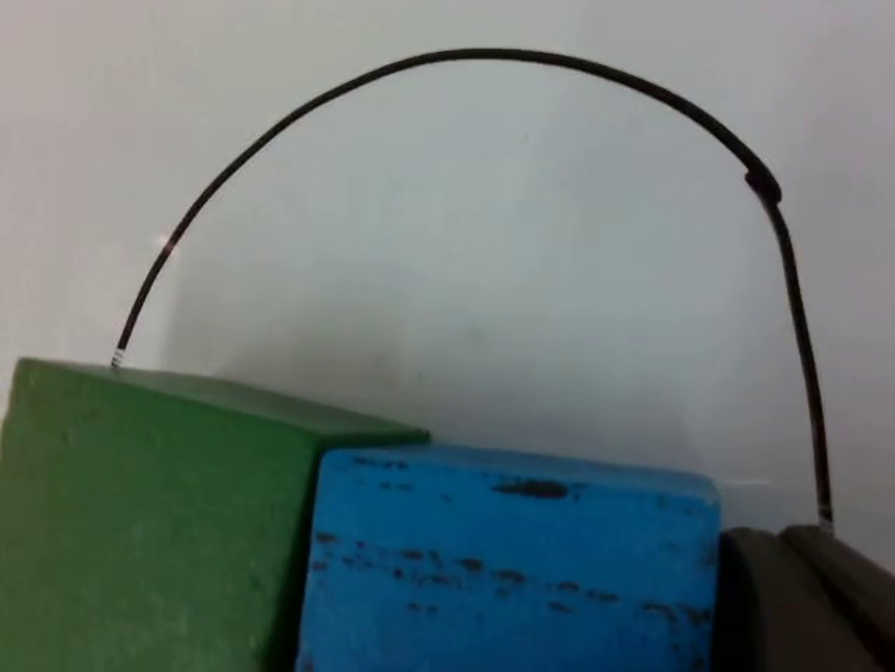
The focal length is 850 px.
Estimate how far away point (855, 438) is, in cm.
15.1
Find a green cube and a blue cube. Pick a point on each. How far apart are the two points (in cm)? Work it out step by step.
Green cube: pixel (141, 520), depth ≈ 12.8 cm
Blue cube: pixel (504, 562), depth ≈ 11.1 cm
Gap across the image ≈ 5.3 cm
Depth gap = 12.8 − 11.1 = 1.7 cm
Straight-line distance = √(gap across the image² + depth gap²) = √(5.3² + 1.7²) = 5.6 cm
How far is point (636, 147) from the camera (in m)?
0.168
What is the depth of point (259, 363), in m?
0.184
